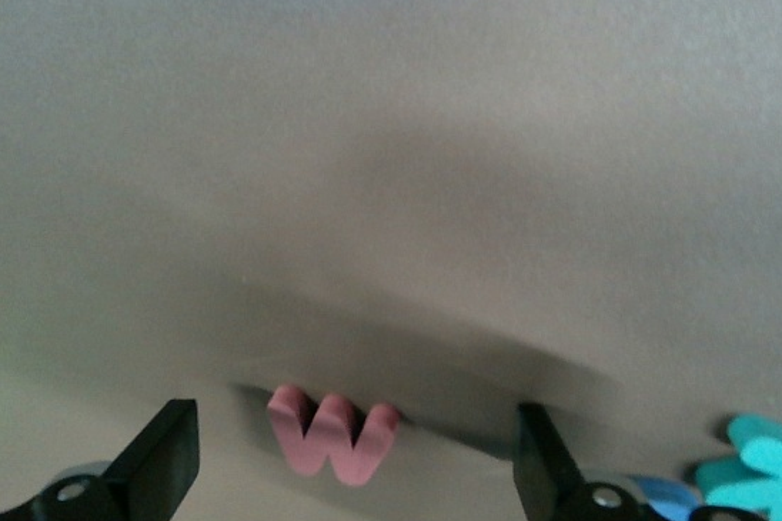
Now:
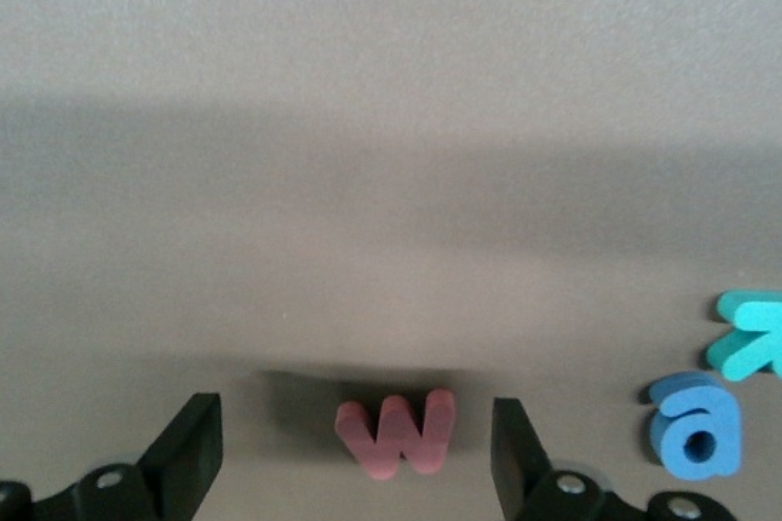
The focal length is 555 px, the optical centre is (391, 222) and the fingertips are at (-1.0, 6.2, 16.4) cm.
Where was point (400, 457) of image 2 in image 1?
[326, 461]
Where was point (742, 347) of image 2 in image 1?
[740, 481]
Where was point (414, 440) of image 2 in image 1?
[345, 448]
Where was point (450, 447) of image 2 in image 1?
[382, 464]
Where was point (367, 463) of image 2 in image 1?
[291, 454]
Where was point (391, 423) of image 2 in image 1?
[326, 424]
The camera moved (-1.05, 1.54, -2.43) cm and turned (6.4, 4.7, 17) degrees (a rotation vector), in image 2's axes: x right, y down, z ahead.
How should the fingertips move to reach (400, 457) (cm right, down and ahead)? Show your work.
Match in image 1: (326, 461)
Lens distortion: small
With the camera's turn undone = (326, 461) rotated by (-6.4, -4.7, -17) degrees = (362, 556)
Disparity in y = 556 - 457 = 99 px
Pixels from centre = 556 - 222 = 334 px
Depth = (focal length * move down - pixels from centre * move ahead) / disparity = (555 * 1.54 - 334 * (-2.43)) / 99 = (854.7 - (-811.62)) / 99 = 1666.32 / 99 = 16.8 cm
Right of the camera = (x - centre x) * depth / focal length = (400 - 391) * 16.8 / 555 = 0.3 cm
Down from the camera = (y - centre y) * depth / focal length = (457 - 222) * 16.8 / 555 = 7.1 cm
From the fingertips = (right, down, depth) - fingertips = (0.3, 7.1, 16.8) - (-1.0, 6.2, 16.4) = (1.3, 0.9, 0.4) cm
Would the fingertips close on that exact spot? maybe
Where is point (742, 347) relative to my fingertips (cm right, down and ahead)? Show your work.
Match in image 1: (740, 481)
Lens distortion: small
With the camera's turn undone = (740, 481) rotated by (-6.4, -4.7, -17) degrees = (762, 434)
Disparity in y = 434 - 347 = 87 px
Pixels from centre = 434 - 222 = 212 px
Depth = (focal length * move down - pixels from centre * move ahead) / disparity = (555 * 1.54 - 212 * (-2.43)) / 87 = (854.7 - (-515.16)) / 87 = 1369.86 / 87 = 15.7 cm
Right of the camera ≈ 10.1 cm
Down from the camera ≈ 3.6 cm
From the fingertips = (right, down, depth) - fingertips = (10.1, 3.6, 15.7) - (-1.0, 6.2, 16.4) = (11.1, -2.6, -0.7) cm
Would the fingertips close on that exact spot? no
